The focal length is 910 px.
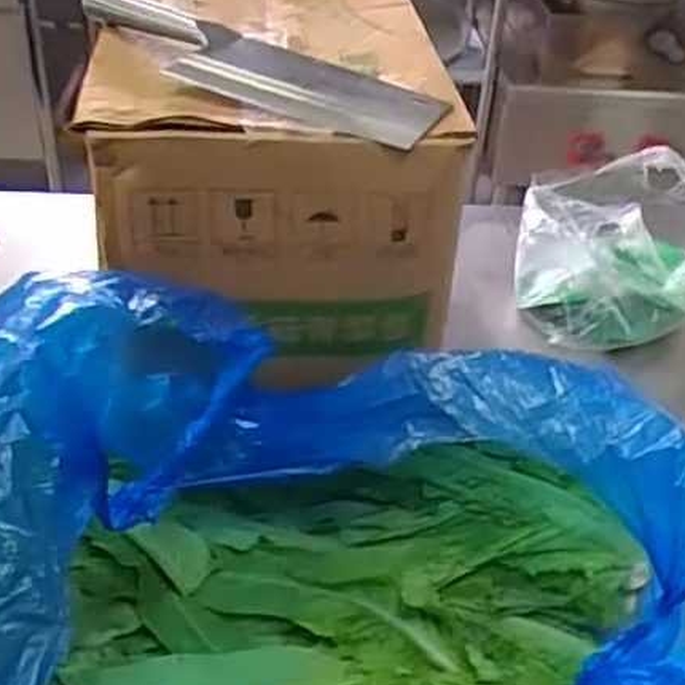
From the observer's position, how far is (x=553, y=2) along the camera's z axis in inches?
99.29

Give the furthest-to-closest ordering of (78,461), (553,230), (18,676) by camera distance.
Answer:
1. (553,230)
2. (78,461)
3. (18,676)

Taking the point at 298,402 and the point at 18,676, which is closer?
the point at 18,676

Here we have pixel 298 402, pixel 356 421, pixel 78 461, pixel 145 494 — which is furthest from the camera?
pixel 298 402

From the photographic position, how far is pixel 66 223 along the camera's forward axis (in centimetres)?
120.5

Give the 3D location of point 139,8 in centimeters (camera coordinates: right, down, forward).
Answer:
(-16.5, -27.1, 73.7)

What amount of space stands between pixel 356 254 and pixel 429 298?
8.2 cm

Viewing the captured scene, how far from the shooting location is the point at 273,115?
2.092 ft

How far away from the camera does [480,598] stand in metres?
0.625

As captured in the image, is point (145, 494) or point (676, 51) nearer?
point (145, 494)

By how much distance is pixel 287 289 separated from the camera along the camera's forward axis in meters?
0.680

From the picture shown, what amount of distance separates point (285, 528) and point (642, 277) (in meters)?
0.551

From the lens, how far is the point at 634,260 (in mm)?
1012

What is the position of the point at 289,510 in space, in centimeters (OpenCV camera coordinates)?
(-3.9, 12.4, 67.2)

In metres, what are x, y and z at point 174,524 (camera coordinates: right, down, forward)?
(-0.117, 0.128, 0.644)

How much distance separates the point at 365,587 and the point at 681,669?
22.8cm

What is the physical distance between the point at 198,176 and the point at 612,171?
25.36 inches

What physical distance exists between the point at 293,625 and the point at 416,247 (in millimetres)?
273

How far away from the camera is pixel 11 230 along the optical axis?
1215mm

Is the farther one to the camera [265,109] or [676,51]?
[676,51]

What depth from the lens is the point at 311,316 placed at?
69.9 cm

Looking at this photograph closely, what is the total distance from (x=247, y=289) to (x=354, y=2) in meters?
0.349

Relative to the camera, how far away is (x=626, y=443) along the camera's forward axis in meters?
0.504
